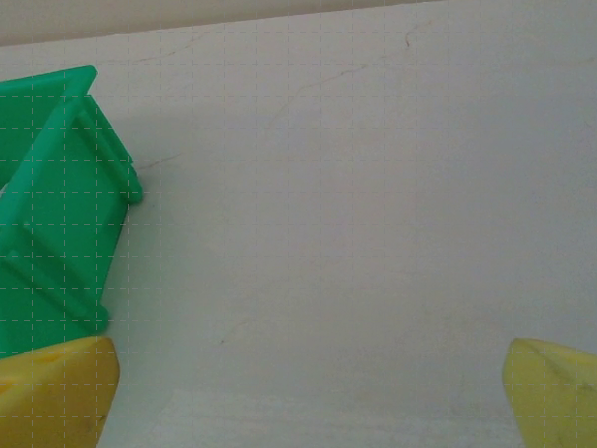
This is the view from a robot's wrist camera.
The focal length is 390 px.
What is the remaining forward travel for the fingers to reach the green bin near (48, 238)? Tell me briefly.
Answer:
Still 0.074 m.
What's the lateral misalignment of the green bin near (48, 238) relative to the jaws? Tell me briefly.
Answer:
Approximately 0.112 m left.
